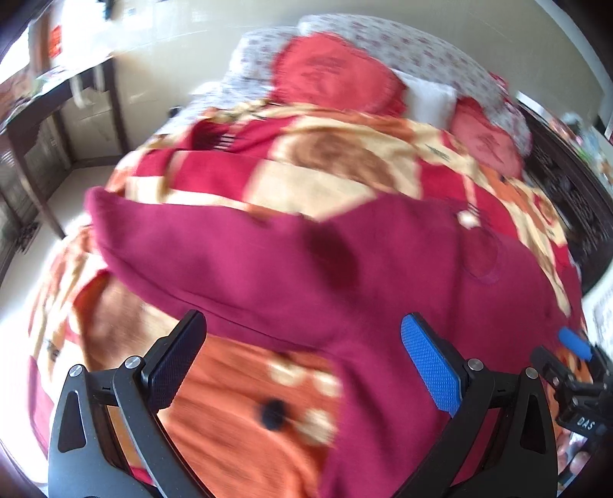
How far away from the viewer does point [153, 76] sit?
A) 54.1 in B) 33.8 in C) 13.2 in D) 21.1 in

B) 33.8 in

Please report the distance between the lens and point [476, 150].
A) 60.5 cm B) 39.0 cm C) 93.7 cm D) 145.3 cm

A) 60.5 cm

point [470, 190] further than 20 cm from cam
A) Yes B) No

A) Yes

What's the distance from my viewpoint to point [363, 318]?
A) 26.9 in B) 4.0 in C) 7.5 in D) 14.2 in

C) 7.5 in

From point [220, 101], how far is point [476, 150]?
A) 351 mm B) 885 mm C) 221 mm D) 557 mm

B) 885 mm

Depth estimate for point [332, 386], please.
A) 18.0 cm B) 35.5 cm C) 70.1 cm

A) 18.0 cm

